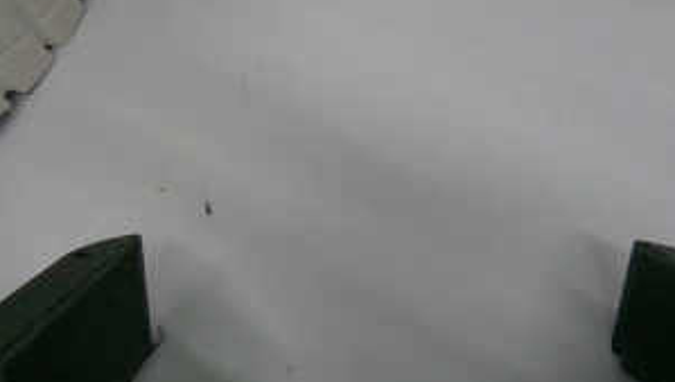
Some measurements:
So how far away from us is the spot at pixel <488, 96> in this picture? 15.3 centimeters
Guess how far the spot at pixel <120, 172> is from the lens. 15.9 centimeters
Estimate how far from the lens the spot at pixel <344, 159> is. 15.0 centimeters
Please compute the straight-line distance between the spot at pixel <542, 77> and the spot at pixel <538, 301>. 6.9 centimeters
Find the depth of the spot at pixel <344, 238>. 14.0 centimeters
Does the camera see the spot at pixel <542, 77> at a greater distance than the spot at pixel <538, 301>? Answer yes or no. Yes
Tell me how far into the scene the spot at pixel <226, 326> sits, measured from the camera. 13.4 centimeters
